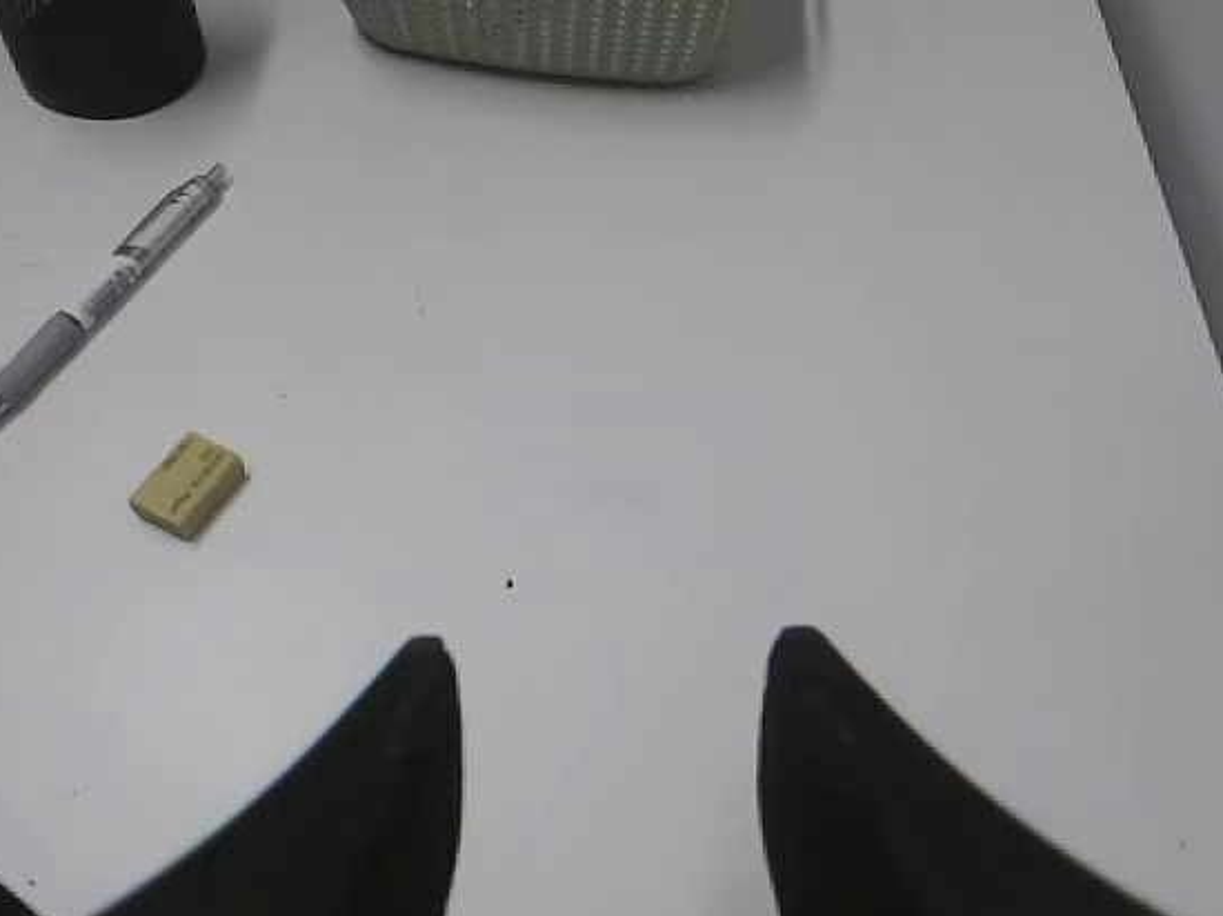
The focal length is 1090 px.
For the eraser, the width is 2.4 cm.
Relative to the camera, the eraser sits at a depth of 35.1 cm.
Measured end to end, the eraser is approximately 3.4 cm.
